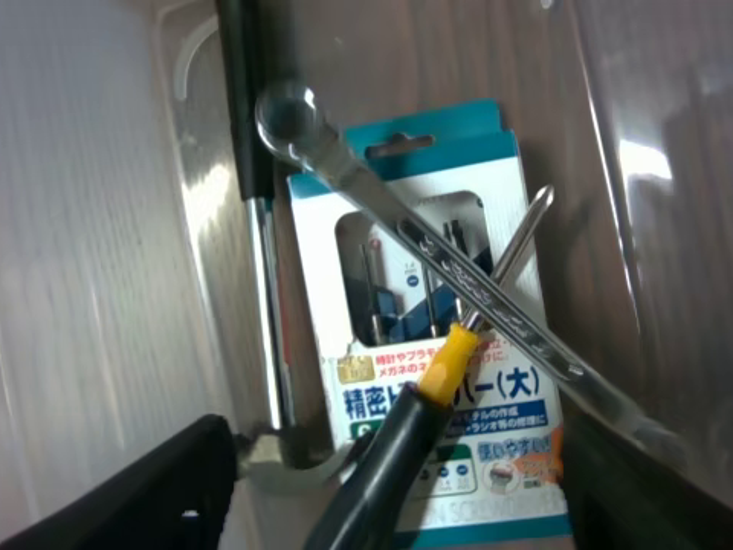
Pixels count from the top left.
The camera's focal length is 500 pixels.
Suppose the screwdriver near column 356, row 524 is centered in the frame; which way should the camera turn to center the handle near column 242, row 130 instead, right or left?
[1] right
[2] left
[2] left
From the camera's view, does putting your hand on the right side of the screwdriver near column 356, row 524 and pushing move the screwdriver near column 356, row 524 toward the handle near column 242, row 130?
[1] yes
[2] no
[1] yes
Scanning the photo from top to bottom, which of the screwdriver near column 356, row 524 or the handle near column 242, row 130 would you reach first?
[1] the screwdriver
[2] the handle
[2] the handle
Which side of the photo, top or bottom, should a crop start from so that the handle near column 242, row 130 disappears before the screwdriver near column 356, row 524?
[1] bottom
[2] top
[2] top
